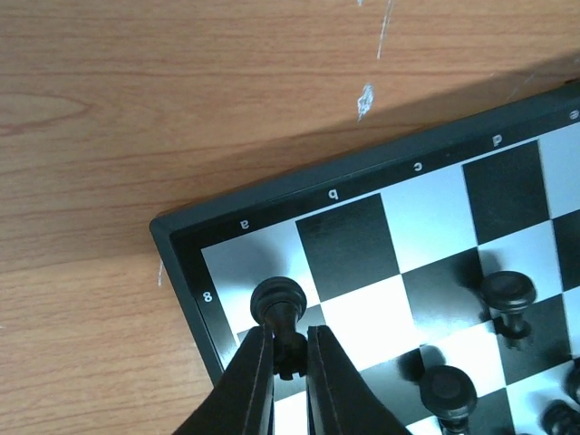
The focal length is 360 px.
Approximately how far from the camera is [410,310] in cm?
13.3

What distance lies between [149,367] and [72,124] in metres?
0.095

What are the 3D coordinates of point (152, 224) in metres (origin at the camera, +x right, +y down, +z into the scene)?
(-0.044, 0.002, 0.116)

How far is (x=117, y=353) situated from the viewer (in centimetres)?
13.6

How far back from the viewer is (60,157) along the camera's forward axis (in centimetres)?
12.2

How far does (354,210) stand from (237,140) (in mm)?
49

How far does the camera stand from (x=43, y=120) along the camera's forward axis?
0.392 feet

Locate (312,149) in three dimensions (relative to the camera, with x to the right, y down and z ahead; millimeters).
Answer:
(9, -26, 134)

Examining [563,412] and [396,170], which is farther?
[563,412]

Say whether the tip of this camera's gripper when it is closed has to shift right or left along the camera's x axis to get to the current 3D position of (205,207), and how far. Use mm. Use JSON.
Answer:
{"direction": "left", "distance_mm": 28}

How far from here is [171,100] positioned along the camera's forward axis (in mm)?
124

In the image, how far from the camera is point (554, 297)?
14.1 centimetres

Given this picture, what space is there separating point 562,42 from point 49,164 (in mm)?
201

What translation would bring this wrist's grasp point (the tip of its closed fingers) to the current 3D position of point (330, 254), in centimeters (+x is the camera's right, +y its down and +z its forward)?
(1.4, -2.2, 2.9)

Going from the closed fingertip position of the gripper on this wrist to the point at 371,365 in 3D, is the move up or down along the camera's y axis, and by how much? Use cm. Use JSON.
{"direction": "down", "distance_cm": 2.1}

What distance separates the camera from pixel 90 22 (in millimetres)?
117

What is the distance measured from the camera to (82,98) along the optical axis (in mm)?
120

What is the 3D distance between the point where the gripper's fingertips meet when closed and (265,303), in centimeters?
1.6

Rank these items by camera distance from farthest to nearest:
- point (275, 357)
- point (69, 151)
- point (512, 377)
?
point (512, 377) > point (69, 151) > point (275, 357)

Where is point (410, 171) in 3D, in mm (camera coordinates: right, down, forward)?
(43, -16, 123)

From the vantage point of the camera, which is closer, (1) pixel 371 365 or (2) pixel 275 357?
(2) pixel 275 357

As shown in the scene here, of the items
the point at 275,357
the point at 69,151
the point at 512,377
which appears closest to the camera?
the point at 275,357

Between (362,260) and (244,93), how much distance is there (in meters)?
0.073

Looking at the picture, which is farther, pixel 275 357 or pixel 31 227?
pixel 31 227

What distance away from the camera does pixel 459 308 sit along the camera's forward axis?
0.444 feet

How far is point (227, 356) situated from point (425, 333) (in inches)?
2.94

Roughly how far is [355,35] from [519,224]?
9.4 centimetres
